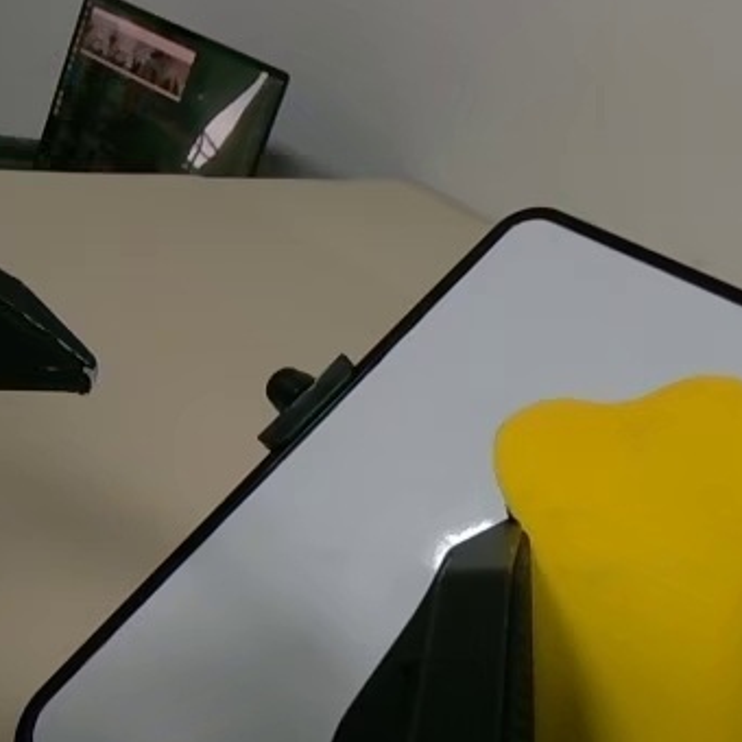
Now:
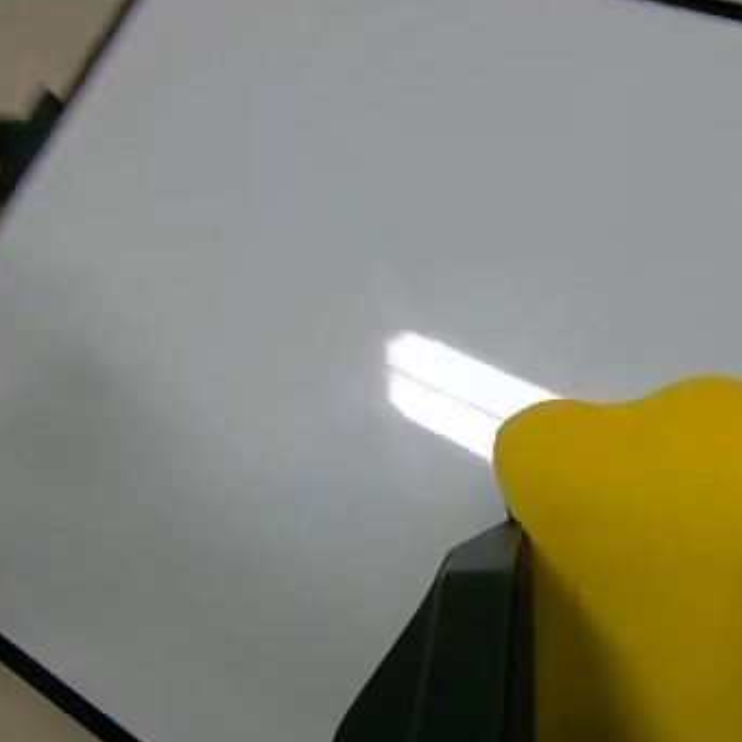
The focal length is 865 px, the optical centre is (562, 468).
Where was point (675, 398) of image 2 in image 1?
moved
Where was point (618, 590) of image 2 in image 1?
moved
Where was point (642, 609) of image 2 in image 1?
moved
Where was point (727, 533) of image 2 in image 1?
moved
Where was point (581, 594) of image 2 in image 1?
moved
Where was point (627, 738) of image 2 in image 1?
moved
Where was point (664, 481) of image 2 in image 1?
moved
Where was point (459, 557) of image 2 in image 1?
on the gripper
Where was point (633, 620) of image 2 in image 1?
moved
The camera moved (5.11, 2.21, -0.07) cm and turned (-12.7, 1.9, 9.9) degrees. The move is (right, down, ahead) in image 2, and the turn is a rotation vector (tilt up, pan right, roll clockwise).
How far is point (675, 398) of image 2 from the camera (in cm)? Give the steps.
Match in image 1: it moved, so can't triangulate
Depth ≈ 10.3 cm
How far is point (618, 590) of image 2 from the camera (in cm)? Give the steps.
Match in image 1: it moved, so can't triangulate
Depth ≈ 9.2 cm
